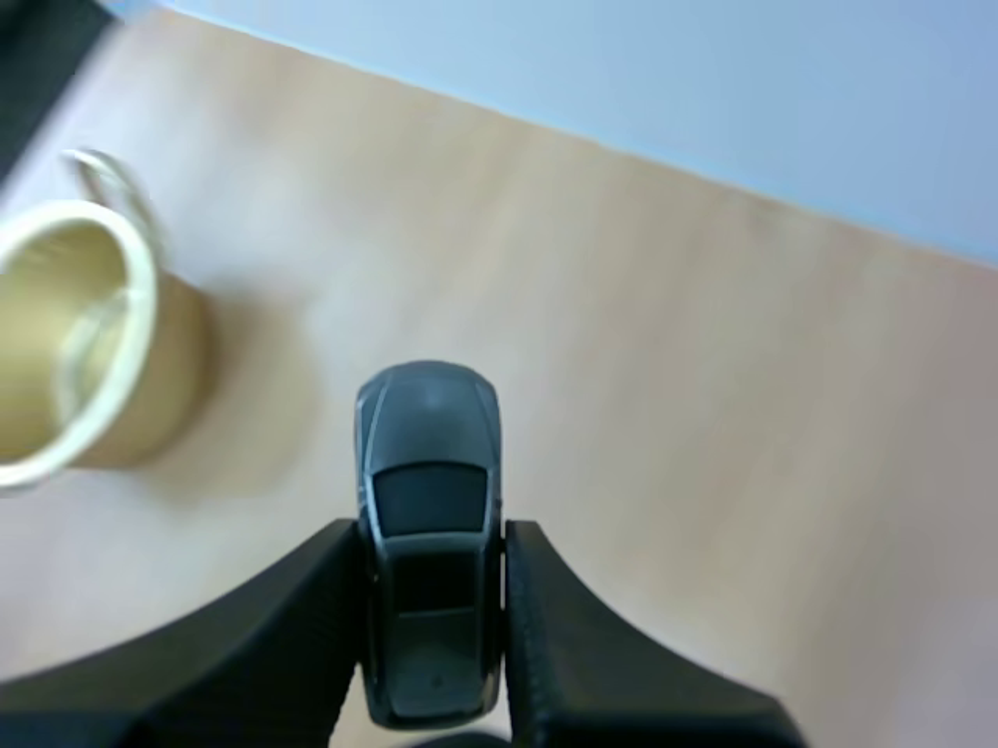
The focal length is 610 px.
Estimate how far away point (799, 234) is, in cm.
27.7
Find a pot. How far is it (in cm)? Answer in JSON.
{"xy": [70, 334], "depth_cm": 40.7}
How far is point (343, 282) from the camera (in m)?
0.360
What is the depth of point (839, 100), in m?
0.273
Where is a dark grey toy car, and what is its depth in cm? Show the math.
Position in the image: (429, 530)
Edges: (367, 546), (501, 541)
Apparent size = √((501 − 367)² + (546 − 541)²) = 134 px
Physical size ≈ 2.3 cm
Depth = focal length × physical size ÷ apparent size = 610 × 2.3 ÷ 134 = 10.5 cm
